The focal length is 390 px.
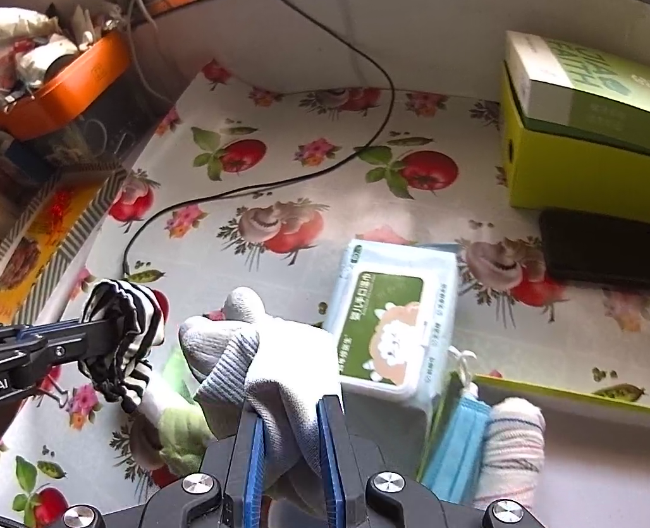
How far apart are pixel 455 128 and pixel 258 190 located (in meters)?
0.261

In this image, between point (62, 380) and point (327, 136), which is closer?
point (62, 380)

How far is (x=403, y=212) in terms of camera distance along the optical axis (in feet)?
1.286

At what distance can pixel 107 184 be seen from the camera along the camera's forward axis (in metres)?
0.534

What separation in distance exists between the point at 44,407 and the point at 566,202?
621mm

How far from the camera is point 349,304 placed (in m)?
0.269

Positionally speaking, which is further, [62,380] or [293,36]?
[293,36]

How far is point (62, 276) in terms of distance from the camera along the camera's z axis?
48.1 centimetres

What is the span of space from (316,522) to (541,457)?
14.9cm

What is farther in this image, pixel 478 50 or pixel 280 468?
pixel 478 50

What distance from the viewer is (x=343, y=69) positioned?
1.664 feet

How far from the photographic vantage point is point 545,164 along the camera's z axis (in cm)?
31.1

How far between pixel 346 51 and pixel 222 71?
203 mm

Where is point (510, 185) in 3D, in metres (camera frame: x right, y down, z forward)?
(0.187, -0.082, 0.357)

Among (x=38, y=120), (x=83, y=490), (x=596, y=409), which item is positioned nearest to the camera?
(x=596, y=409)

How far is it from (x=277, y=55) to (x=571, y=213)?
441mm

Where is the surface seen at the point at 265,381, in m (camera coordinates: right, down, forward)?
(-0.018, 0.035, 0.112)

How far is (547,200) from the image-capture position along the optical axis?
0.343 meters

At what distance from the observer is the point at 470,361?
290mm

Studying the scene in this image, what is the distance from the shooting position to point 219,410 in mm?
128

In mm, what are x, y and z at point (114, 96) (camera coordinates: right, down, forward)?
(-355, -305, 565)

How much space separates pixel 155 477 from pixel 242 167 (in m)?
0.385

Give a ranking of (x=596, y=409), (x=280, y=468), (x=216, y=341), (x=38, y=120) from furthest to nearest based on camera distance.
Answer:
(x=38, y=120)
(x=596, y=409)
(x=216, y=341)
(x=280, y=468)
